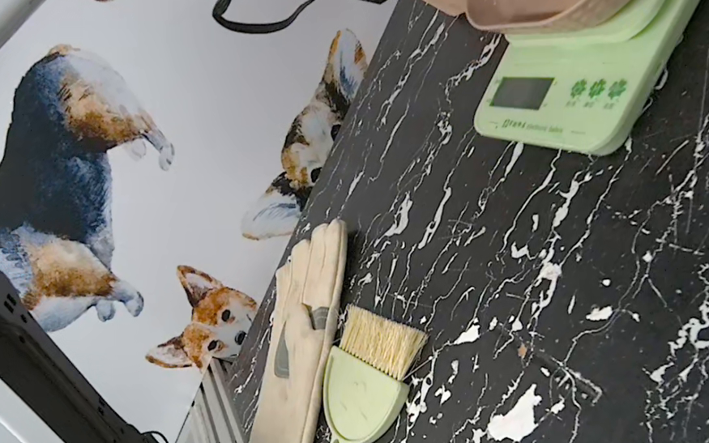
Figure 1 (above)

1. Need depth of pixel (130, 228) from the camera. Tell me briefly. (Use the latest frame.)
Somewhere near 72.5 cm.
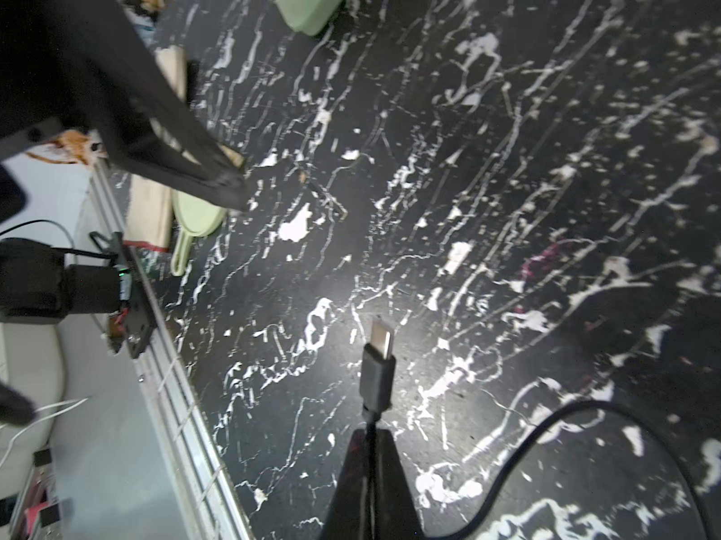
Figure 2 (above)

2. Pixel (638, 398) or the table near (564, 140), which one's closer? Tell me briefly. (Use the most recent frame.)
Pixel (638, 398) sits closer.
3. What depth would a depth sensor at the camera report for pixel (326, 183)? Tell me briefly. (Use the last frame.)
24.7 cm or so.
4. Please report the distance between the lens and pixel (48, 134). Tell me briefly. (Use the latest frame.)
Somewhere near 12.4 cm.
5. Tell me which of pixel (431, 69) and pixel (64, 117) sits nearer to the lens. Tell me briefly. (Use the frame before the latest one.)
Should be pixel (431, 69).
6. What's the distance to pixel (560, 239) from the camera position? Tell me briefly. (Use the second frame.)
14.8 cm from the camera.
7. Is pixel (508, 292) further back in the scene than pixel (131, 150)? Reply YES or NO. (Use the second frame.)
YES.
